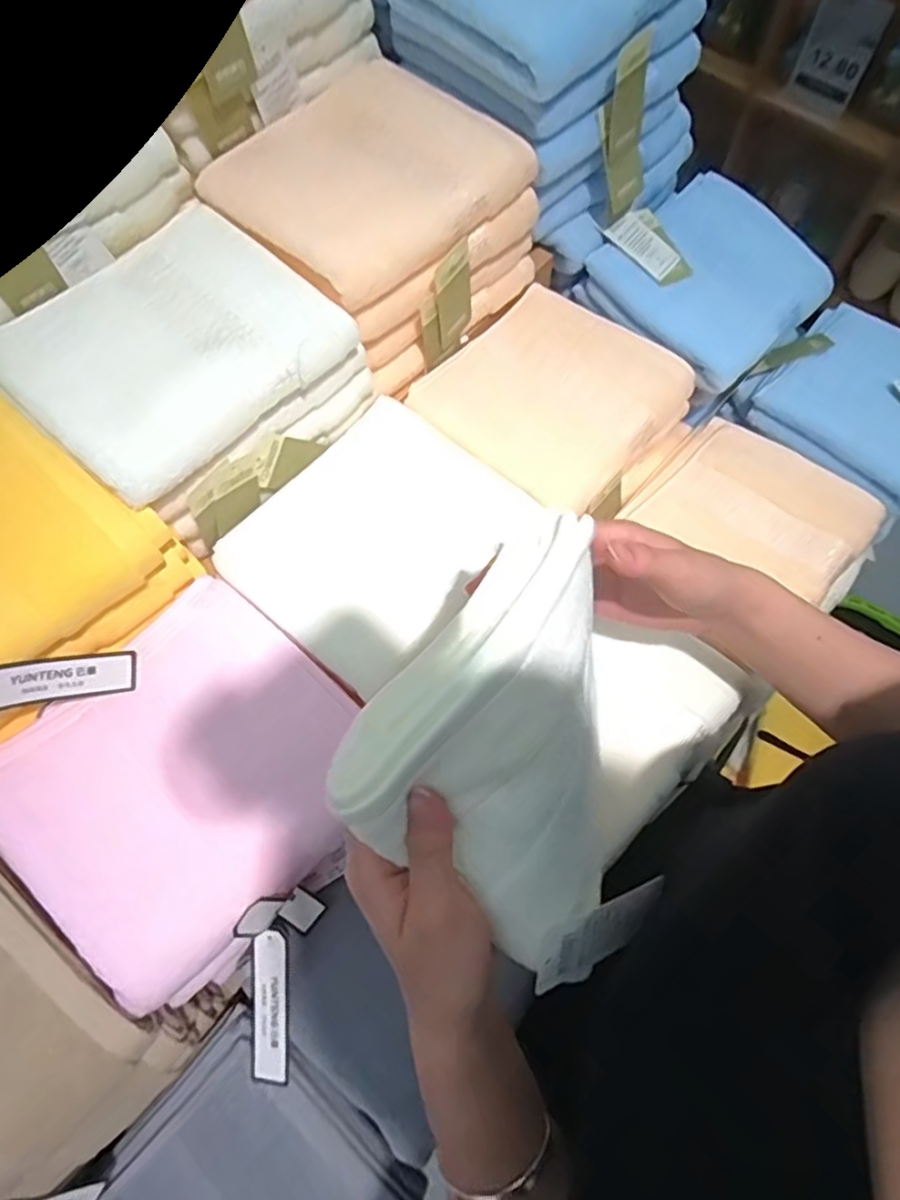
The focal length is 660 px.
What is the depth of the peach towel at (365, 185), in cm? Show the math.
Edge pixels: (197, 190), (536, 159)
True size ≈ 24.1 cm
Size in the image = √((536 - 197)² + (190 - 159)²) = 340 px
Depth = focal length × true size / size in the image = 660 × 24.1 / 340 = 46.8 cm
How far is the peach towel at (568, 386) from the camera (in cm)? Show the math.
Edge pixels: (427, 373), (619, 507)
True size ≈ 18.5 cm
Size in the image = √((619 - 427)² + (507 - 373)²) = 234 px
Depth = focal length × true size / size in the image = 660 × 18.5 / 234 = 52.2 cm
